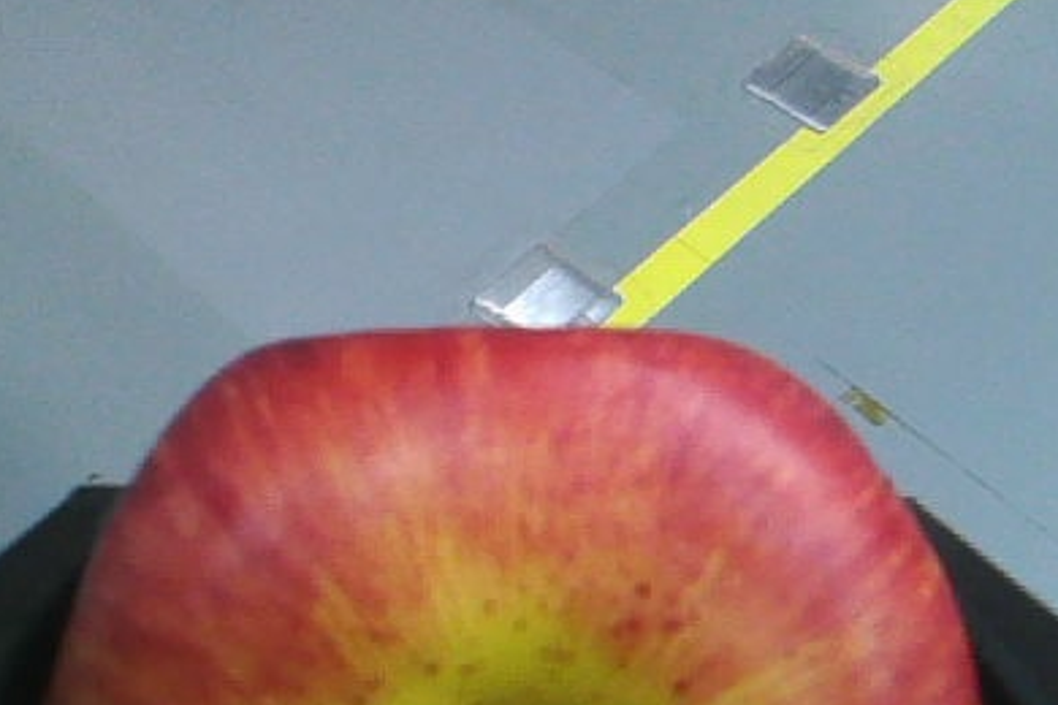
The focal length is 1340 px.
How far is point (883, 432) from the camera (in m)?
1.262
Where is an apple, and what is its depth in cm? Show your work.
Location: (478, 633)
Opposite edges: (63, 637), (964, 637)
Size in the image = 964 − 63 = 901 px
True size ≈ 6.1 cm
Distance from the camera = focal length × true size / size in the image = 1340 × 6.1 / 901 = 9.1 cm
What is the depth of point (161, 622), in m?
0.087
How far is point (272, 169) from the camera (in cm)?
151.5
